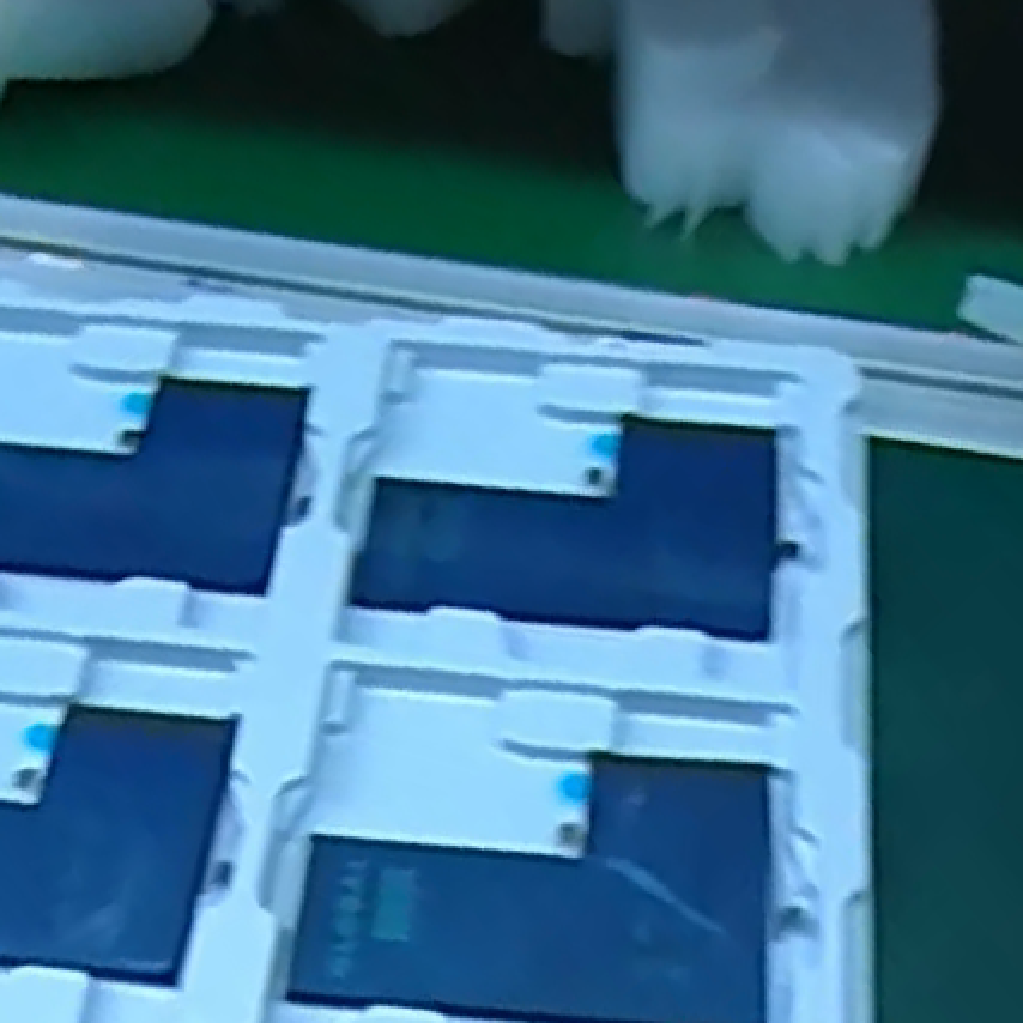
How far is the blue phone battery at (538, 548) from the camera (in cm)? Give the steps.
Opposite edges: (371, 501), (777, 537)
Actual size ≈ 10.9 cm
Apparent size = √((777 - 371)² + (537 - 501)²) = 408 px
Focal length ≈ 1580 px
Depth = focal length · actual size / apparent size = 1580 · 10.9 / 408 = 42.2 cm
